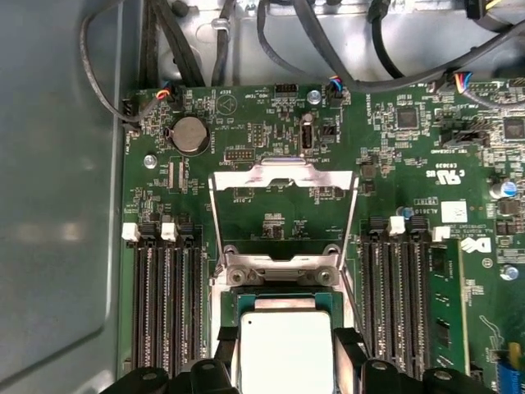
the depth at the motherboard?
A) 0.418 m
B) 0.116 m
C) 0.272 m
D) 0.178 m
Answer: D
How wide is the chip at <407, 114> from the gripper's point of view?
Answer: 0.011 m.
what depth is the chip at <407, 114> at
A) 0.181 m
B) 0.274 m
Answer: A
